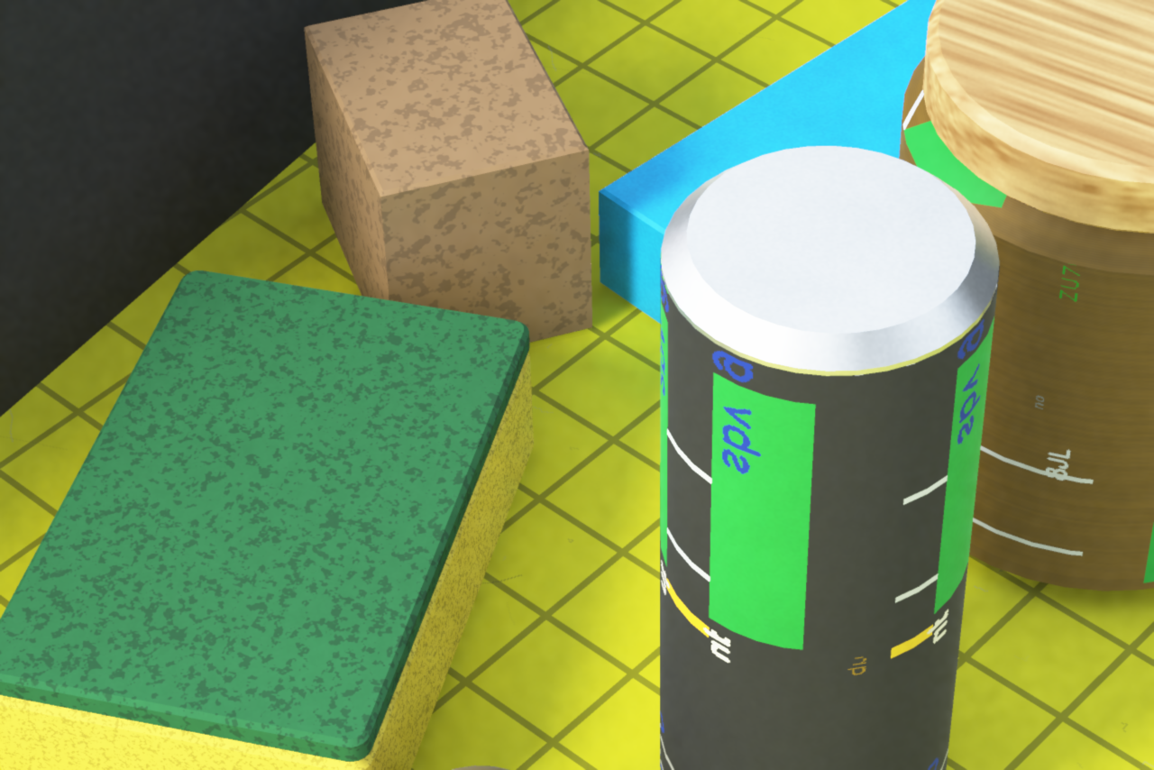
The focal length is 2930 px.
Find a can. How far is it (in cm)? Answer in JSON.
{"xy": [819, 461], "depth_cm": 45.5}
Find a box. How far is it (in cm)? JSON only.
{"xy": [453, 164], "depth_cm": 60.4}
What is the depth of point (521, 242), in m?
0.619
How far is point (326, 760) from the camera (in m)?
0.520
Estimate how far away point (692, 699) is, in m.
0.510
